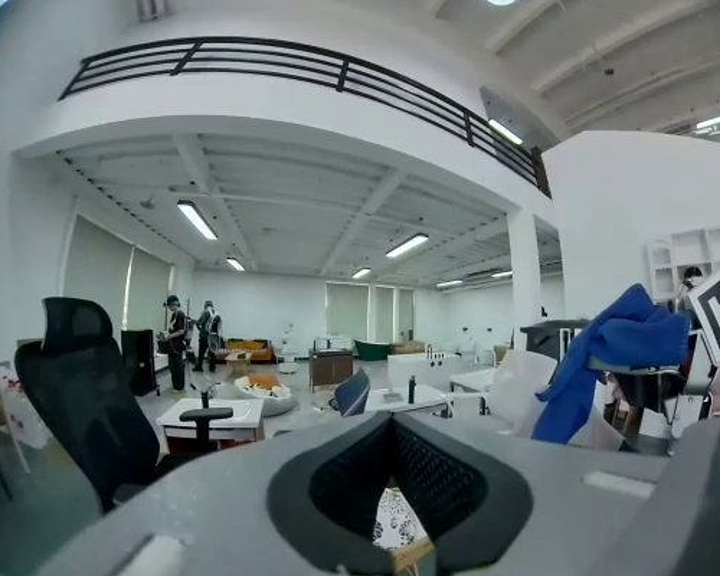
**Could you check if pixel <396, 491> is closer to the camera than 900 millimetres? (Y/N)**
Y.

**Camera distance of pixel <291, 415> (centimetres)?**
Approximately 257.5 centimetres.

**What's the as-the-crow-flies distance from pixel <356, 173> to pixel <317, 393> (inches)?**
Approximately 129.1 inches.

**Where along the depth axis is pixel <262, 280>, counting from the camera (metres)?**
Approximately 5.112 metres.

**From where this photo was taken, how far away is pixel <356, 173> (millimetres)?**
Approximately 2182 millimetres.

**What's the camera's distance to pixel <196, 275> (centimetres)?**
Approximately 475.1 centimetres.

